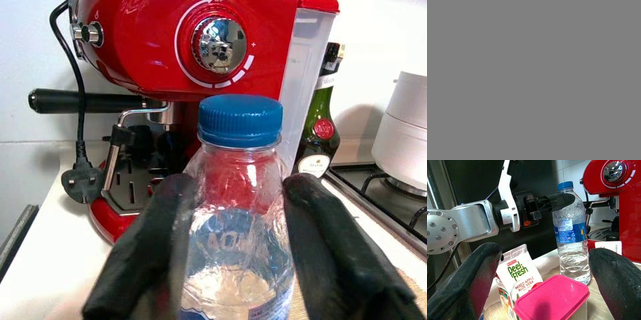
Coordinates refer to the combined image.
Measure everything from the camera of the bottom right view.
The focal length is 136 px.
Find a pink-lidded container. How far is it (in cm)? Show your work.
Pixel: (552, 298)
Endpoints: (519, 297), (588, 297)
Size in the image = 588 - 519 = 69 px
Physical size ≈ 9.6 cm
Depth = focal length * physical size / size in the image = 136 * 9.6 / 69 = 18.9 cm
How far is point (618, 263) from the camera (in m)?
0.070
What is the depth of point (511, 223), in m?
0.214
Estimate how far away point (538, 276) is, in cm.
25.4
